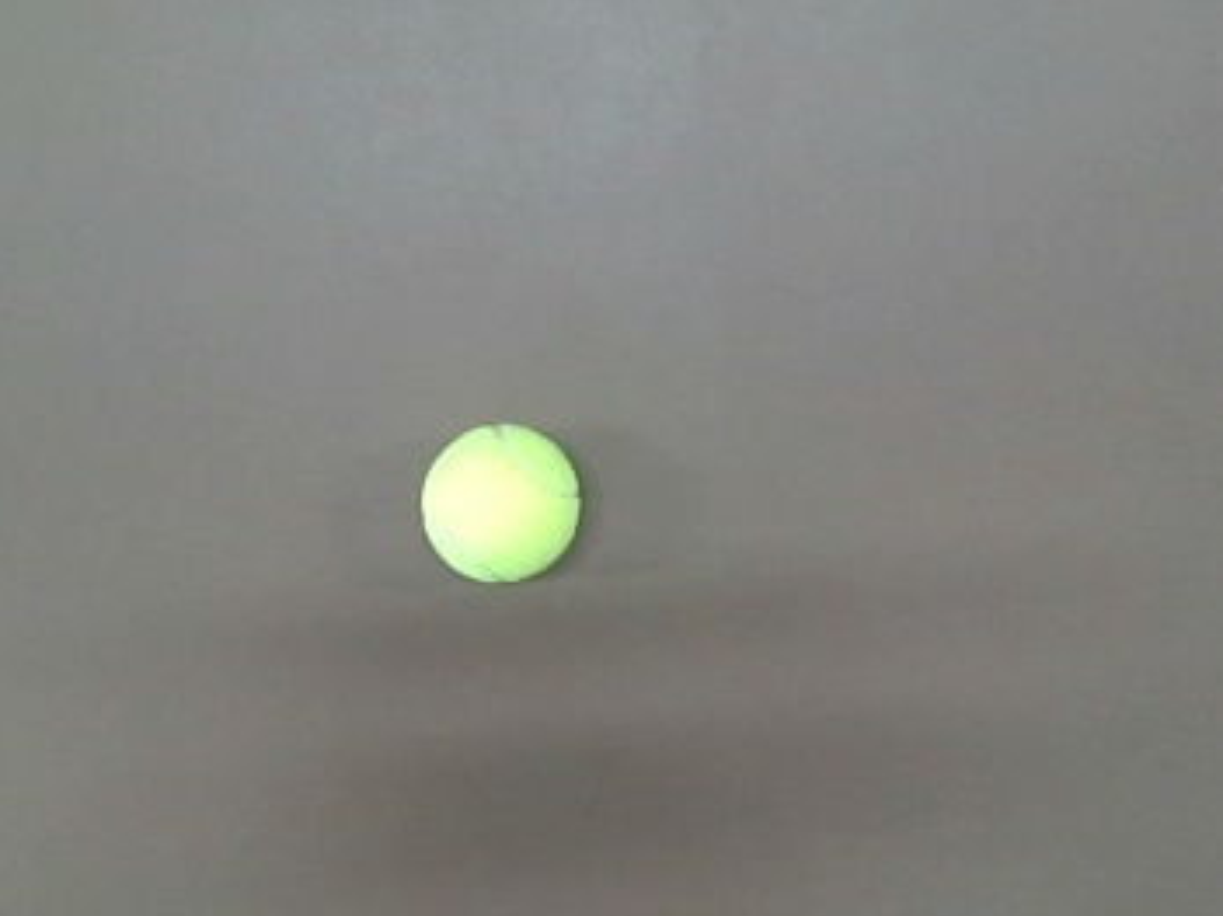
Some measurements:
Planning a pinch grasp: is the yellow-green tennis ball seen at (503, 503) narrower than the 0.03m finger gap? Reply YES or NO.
NO
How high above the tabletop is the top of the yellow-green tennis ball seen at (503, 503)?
0.045m
